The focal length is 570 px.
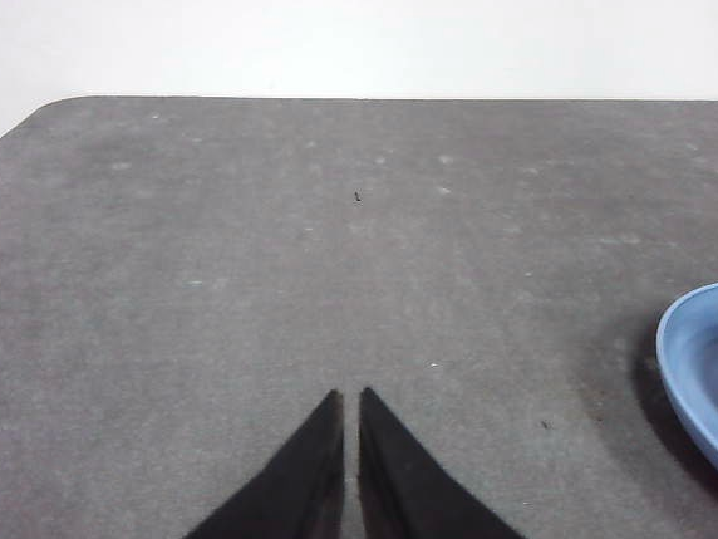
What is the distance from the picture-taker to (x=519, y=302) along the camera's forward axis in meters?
0.36

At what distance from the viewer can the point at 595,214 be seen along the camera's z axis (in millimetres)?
471

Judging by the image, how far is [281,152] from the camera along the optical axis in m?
0.56

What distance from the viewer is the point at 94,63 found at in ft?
2.20

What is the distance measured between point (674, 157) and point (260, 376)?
49.8 centimetres

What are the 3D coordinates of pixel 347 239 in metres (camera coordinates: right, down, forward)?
(-0.009, -0.022, 0.424)

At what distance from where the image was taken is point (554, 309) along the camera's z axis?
0.36 meters

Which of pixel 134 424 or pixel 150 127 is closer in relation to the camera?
pixel 134 424

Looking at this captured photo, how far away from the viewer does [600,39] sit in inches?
27.80

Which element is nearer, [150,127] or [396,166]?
[396,166]

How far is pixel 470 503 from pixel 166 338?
0.901 ft

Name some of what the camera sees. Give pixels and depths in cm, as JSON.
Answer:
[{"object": "blue plate", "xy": [703, 366], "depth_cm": 31.6}]

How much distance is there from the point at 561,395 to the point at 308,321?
146 millimetres

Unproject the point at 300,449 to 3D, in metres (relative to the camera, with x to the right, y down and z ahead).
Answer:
(-0.010, 0.030, 0.094)

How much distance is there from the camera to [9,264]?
38.1 centimetres

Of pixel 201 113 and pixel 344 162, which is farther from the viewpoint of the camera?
pixel 201 113

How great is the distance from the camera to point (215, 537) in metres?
0.07

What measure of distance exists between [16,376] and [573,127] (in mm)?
591
